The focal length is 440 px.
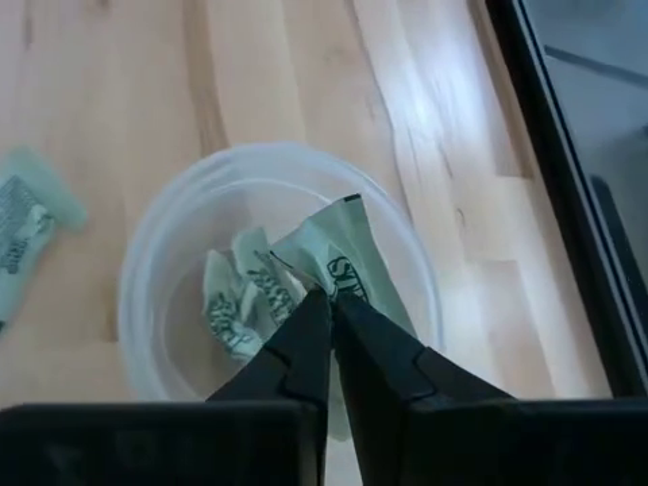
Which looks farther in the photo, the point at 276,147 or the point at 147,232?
the point at 276,147

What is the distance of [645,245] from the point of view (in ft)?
6.58

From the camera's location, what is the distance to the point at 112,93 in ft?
0.57

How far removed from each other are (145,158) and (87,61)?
47 mm

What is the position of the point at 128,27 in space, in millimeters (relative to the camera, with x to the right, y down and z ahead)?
(-86, -95, 187)

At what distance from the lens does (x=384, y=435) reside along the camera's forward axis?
69 mm

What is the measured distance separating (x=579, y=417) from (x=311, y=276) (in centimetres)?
7.5

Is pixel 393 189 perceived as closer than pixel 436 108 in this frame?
Yes

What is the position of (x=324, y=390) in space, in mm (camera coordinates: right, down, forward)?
(0, 21, 64)

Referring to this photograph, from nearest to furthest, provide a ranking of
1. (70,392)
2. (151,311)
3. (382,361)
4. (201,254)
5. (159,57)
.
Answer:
(382,361), (151,311), (70,392), (201,254), (159,57)

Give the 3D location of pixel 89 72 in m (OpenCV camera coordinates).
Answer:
(-0.095, -0.069, 0.172)

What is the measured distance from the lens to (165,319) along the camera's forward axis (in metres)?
0.16

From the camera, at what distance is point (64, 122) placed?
16.1 cm

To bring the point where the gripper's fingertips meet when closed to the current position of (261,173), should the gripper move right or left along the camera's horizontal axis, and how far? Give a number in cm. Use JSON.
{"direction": "left", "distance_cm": 2.5}

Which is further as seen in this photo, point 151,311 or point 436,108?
point 436,108

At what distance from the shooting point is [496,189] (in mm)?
281

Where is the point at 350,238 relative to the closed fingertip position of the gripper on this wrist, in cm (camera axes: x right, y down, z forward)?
(0.2, -1.9, 0.0)

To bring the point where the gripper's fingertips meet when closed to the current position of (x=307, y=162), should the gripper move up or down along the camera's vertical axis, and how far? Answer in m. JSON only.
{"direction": "up", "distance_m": 0.045}

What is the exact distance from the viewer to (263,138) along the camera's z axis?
205 millimetres

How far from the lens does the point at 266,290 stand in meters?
0.16

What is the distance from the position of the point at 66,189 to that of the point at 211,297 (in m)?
0.06

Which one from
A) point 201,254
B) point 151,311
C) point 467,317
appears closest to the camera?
point 151,311

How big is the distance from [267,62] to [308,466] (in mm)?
214

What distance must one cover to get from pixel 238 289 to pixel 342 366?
0.08 m

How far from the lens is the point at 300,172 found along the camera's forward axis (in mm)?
151

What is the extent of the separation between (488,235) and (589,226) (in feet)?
0.27

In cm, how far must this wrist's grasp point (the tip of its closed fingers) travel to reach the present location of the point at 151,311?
5.0
